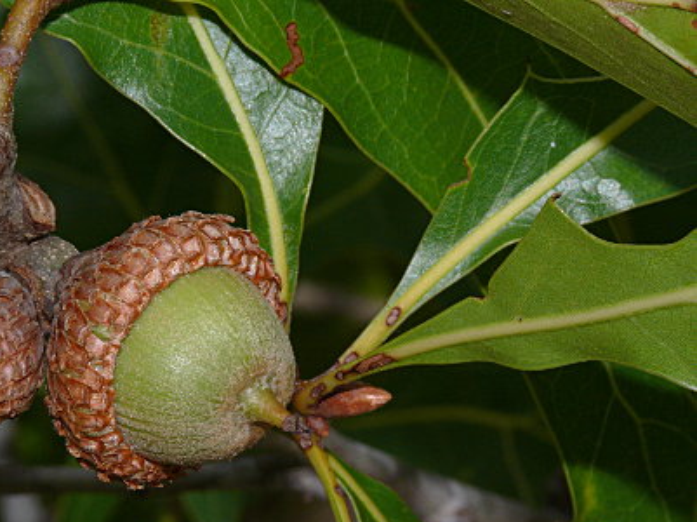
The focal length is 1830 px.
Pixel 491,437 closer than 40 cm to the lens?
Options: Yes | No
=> Yes
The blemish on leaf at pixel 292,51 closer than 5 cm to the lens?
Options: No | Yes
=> No
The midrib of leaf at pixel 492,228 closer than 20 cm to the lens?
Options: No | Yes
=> Yes
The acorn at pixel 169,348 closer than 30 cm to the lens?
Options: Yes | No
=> Yes
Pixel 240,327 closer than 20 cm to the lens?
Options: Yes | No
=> Yes
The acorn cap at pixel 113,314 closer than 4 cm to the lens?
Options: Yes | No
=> No
